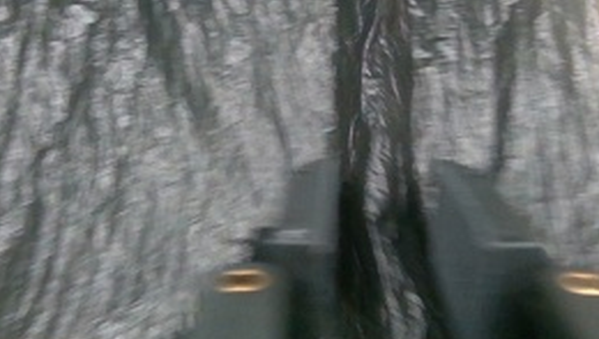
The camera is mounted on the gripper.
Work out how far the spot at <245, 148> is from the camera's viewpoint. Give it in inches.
5.6in

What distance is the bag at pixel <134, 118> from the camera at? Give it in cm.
15.3cm

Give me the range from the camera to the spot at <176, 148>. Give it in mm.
146mm

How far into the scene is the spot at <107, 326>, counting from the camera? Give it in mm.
114mm

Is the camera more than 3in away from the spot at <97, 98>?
yep

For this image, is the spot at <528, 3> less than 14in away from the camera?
yep

